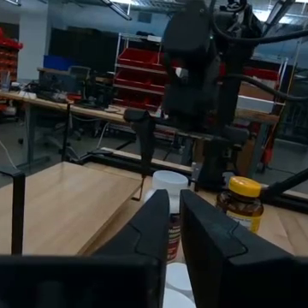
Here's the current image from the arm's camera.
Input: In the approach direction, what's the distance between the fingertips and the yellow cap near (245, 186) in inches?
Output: 10.8in forward.
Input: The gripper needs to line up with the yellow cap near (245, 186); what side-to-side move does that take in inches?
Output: From here, 4.9in to the right.
